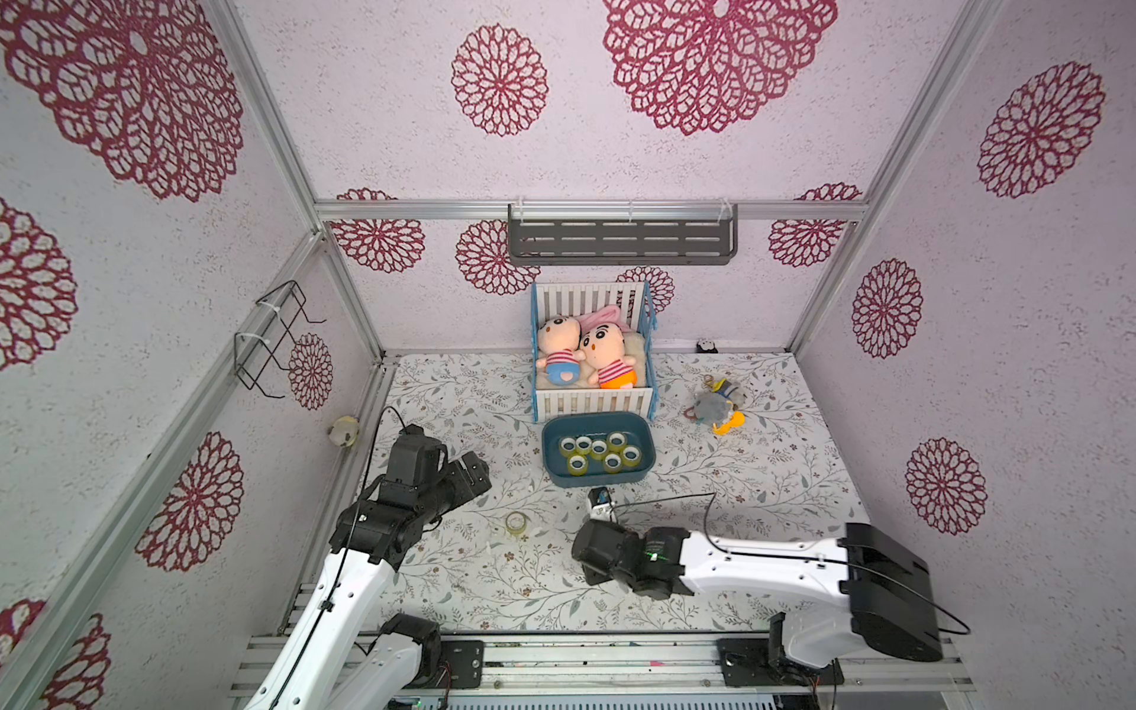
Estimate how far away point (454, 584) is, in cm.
84.5
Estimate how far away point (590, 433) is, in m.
1.062
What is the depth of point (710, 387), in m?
1.142
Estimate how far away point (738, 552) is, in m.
0.511
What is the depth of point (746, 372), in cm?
120.1
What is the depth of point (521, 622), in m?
0.803
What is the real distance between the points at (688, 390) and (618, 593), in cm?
55.3
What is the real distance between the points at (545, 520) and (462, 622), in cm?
24.2
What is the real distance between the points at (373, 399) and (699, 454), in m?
0.847
